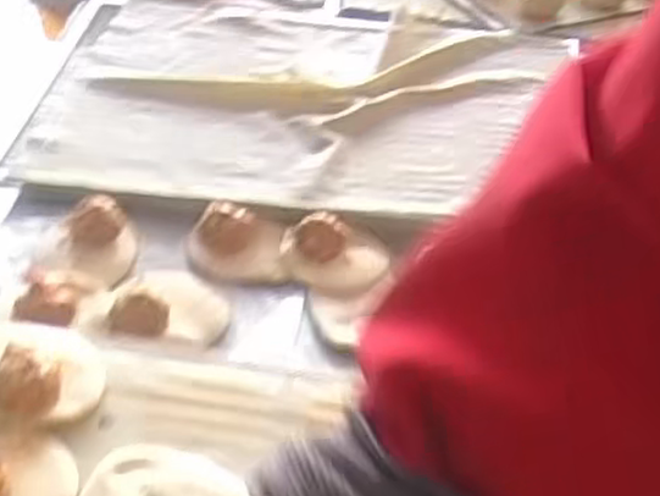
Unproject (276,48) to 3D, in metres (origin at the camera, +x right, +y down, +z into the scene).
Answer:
(-0.062, -0.231, 1.022)

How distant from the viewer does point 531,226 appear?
20.6 cm

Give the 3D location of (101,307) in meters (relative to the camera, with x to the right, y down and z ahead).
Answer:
(-0.178, 0.046, 0.682)

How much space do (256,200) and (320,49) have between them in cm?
30.4

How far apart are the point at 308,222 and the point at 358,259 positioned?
5.4 centimetres

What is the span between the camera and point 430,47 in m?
1.031

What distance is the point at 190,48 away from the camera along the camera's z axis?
101.2cm

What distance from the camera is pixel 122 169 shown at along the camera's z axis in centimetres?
81.5

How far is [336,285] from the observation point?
2.385 feet

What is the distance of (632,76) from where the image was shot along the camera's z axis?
218 mm

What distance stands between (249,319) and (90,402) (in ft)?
0.567

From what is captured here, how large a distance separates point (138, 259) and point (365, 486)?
1.771 feet

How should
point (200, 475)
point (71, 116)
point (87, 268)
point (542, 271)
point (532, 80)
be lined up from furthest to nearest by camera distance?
point (532, 80), point (71, 116), point (87, 268), point (200, 475), point (542, 271)

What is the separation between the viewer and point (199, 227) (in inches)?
29.79

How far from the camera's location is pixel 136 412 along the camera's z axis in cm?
54.5

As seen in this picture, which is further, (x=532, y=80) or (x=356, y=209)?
(x=532, y=80)

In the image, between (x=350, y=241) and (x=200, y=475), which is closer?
(x=200, y=475)

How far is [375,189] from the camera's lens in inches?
32.10

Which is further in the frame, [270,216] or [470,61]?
[470,61]

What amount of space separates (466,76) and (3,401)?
0.653m

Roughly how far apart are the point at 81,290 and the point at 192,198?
0.481 ft

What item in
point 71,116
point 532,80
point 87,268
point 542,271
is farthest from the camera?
point 532,80

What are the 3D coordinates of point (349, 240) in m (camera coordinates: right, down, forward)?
(0.017, -0.007, 0.757)
